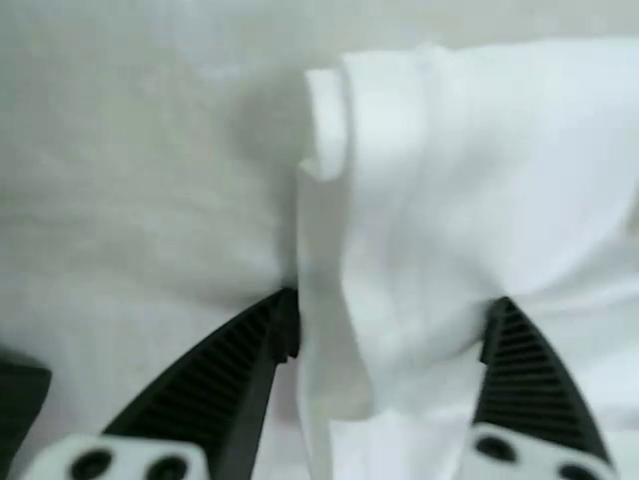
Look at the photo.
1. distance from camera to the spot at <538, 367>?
9.8 centimetres
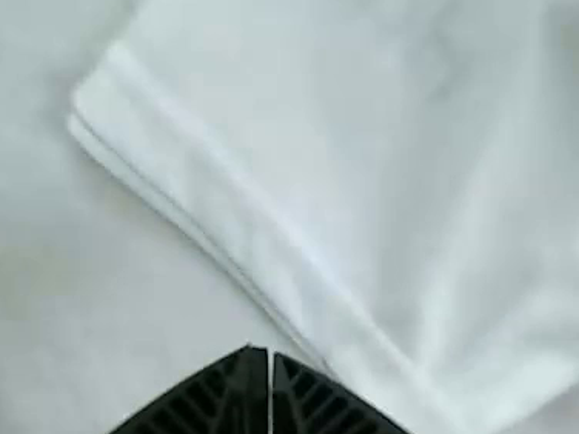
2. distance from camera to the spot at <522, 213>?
18.4 centimetres
